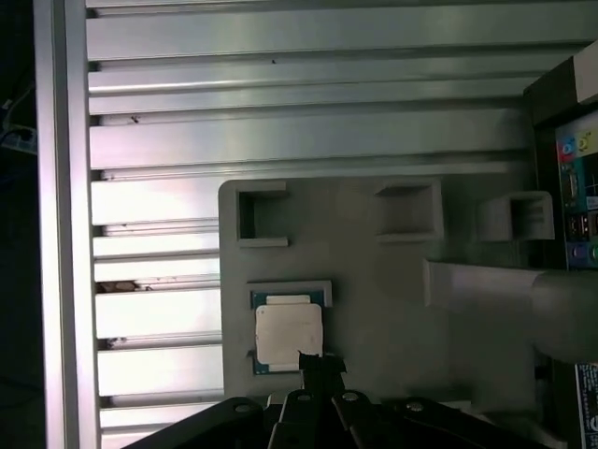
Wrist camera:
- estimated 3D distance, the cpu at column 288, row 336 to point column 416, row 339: 90 mm.
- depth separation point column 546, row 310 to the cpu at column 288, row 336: 113 mm.
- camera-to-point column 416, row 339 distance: 256 mm.
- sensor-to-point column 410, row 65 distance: 270 mm.
